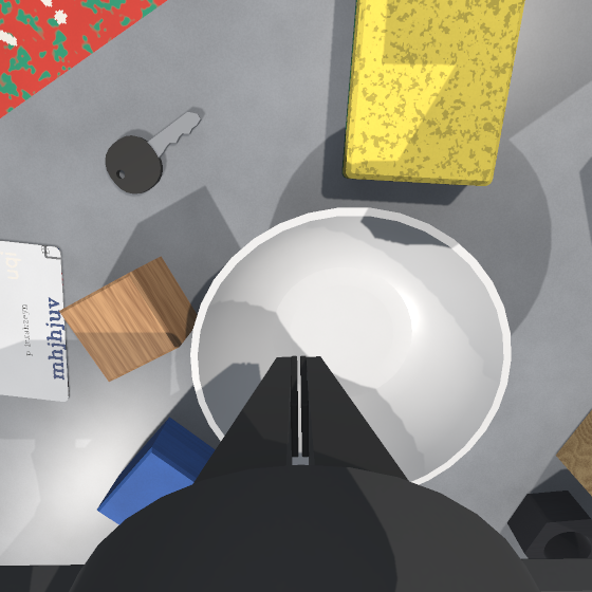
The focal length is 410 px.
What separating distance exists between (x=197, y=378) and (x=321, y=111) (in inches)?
5.03

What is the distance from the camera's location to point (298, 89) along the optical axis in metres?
0.178

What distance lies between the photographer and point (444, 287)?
0.179m

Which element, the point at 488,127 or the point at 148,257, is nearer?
the point at 488,127

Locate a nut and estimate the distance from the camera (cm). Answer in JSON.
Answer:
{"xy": [550, 521], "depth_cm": 21.2}

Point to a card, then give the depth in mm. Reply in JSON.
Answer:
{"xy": [32, 322], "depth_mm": 212}

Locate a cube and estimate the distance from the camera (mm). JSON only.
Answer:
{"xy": [132, 319], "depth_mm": 170}

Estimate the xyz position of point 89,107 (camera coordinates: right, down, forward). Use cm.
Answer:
(-9.2, -8.4, 18.3)

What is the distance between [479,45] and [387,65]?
3.4cm

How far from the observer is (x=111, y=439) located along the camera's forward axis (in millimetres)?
230

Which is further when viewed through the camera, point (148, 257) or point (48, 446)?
point (48, 446)

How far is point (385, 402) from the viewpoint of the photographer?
208 millimetres

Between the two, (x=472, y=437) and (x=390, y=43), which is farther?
(x=472, y=437)

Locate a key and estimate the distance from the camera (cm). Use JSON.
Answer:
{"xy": [145, 155], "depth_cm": 18.4}

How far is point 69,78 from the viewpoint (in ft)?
0.589

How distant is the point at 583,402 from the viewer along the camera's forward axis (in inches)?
8.43

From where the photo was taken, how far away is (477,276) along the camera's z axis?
15.6 centimetres

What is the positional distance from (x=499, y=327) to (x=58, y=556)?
0.952ft

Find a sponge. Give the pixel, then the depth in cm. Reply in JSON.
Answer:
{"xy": [429, 89], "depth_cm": 15.4}

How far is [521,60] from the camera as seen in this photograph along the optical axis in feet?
0.563

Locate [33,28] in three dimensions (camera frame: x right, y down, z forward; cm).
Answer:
(-11.2, -11.5, 17.5)

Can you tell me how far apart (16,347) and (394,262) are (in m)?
0.199

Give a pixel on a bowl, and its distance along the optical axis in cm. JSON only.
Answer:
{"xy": [367, 326], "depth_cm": 20.2}
